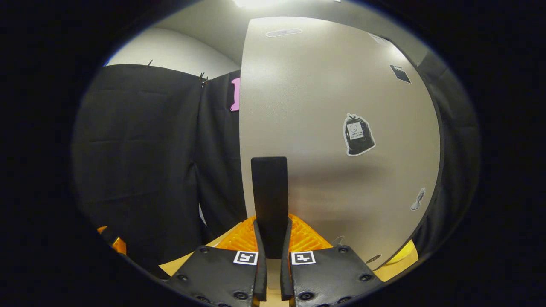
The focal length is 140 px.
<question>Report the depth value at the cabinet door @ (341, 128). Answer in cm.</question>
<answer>14.8</answer>
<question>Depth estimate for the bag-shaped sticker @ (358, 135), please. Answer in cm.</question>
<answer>14.5</answer>
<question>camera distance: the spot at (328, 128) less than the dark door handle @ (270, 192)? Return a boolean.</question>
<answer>false</answer>
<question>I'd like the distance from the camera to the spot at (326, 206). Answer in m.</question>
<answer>0.151</answer>
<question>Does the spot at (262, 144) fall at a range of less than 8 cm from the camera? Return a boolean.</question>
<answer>false</answer>
